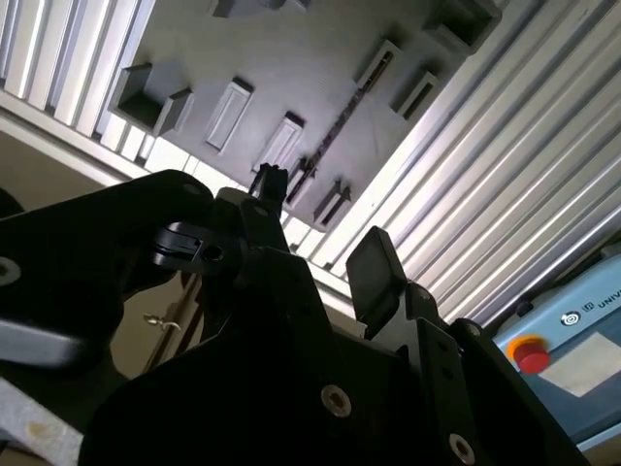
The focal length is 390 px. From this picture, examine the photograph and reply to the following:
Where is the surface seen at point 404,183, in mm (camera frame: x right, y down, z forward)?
(83, -42, 335)

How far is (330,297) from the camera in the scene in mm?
394

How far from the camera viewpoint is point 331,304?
399mm

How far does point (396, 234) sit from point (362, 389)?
0.959 feet

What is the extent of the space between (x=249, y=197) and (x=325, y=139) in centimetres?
20.1

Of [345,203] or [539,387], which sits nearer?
[345,203]

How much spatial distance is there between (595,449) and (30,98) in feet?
2.37

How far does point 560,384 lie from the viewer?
39.9 cm

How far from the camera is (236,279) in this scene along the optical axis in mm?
100

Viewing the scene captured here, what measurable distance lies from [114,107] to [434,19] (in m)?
0.23

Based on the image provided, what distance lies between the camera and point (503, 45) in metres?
0.28

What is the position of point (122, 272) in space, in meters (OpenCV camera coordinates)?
(-0.038, 0.008, 0.078)

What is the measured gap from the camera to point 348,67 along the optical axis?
283mm

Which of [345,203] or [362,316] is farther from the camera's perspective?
[345,203]

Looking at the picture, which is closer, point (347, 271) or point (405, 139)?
point (347, 271)

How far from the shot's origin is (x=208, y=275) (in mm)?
101

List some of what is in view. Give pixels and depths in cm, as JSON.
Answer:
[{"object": "ram", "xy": [335, 131], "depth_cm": 30.7}]

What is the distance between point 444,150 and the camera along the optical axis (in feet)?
1.05
